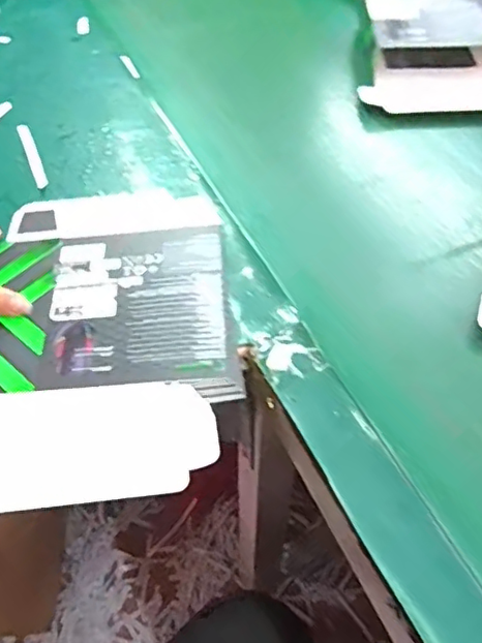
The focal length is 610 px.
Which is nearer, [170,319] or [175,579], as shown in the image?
[170,319]

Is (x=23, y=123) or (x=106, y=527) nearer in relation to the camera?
(x=23, y=123)

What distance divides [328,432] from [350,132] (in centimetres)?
41.7

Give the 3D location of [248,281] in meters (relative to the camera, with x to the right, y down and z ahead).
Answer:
(0.007, -0.037, 0.567)

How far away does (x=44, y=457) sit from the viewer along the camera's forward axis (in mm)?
449

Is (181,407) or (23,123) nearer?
(181,407)

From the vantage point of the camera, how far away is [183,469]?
44.9cm

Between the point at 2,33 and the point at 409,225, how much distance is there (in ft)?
2.315

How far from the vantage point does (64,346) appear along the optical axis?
49.9 centimetres

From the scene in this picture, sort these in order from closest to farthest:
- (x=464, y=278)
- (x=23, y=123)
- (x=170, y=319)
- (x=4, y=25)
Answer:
(x=170, y=319) < (x=464, y=278) < (x=23, y=123) < (x=4, y=25)

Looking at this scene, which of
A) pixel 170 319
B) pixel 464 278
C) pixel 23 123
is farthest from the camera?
pixel 23 123

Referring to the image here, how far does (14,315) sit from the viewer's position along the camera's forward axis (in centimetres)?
52.3

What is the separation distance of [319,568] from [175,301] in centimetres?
79.3

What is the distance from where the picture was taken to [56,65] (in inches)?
33.34

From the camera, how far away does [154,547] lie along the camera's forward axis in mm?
1179

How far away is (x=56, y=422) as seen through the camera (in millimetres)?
457

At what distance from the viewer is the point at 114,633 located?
1.070m

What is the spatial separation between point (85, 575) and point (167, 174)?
815 mm

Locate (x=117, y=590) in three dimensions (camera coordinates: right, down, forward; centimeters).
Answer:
(-23.3, 50.8, 111.8)

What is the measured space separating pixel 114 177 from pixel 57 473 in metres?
0.367

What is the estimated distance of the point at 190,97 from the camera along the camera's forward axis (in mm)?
823

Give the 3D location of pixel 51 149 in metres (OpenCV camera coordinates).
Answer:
(-0.227, -0.205, 0.718)

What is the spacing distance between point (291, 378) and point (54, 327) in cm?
20.8
